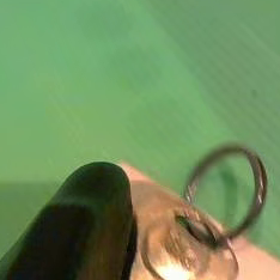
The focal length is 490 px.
Where along the depth axis is the spot at pixel (114, 22), counting from the camera (m)? Number only.

0.147

Where along the depth axis is the spot at pixel (7, 145), counting from the camera (m)? Number only.

0.125

Where along the depth axis is the spot at pixel (271, 256), counting from the camera (m)? Number only.

0.101

Where along the depth axis is the spot at pixel (6, 40), counting from the camera (m)? Number only.

0.146

Where along the depth axis is the spot at pixel (196, 125), counting from the camera (m)? Number only.

0.123

Where along the depth axis is the spot at pixel (118, 198), counting from the camera (m)? Number only.

0.096

